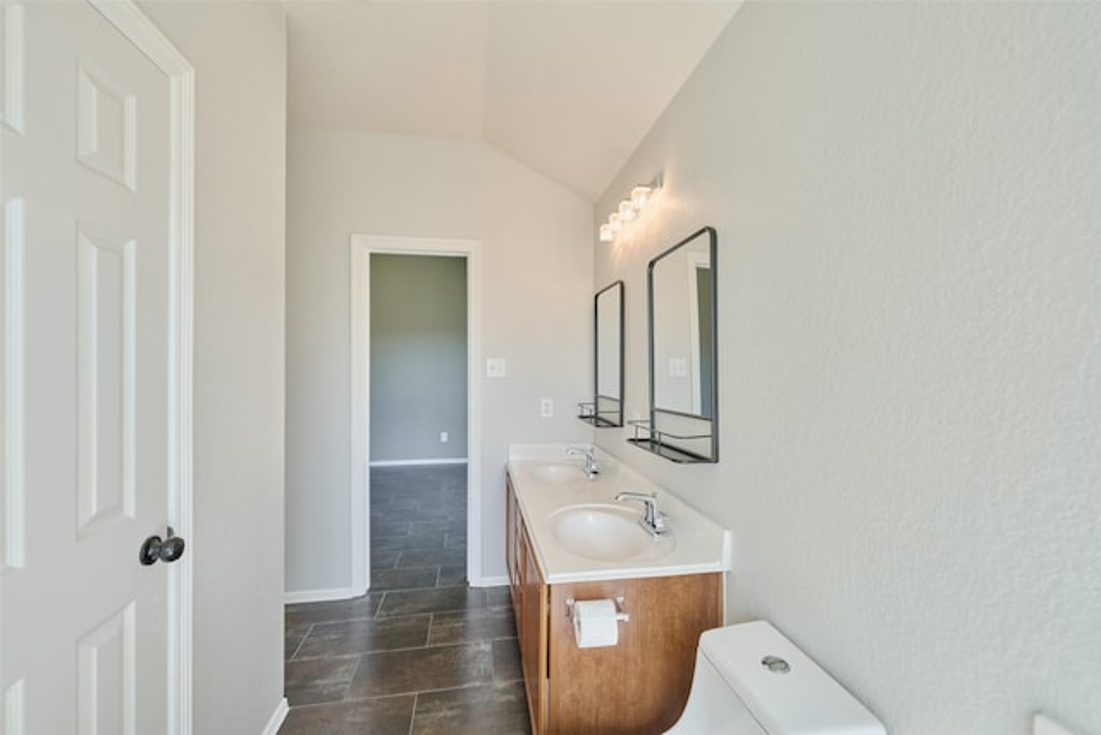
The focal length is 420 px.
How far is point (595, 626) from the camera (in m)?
1.142
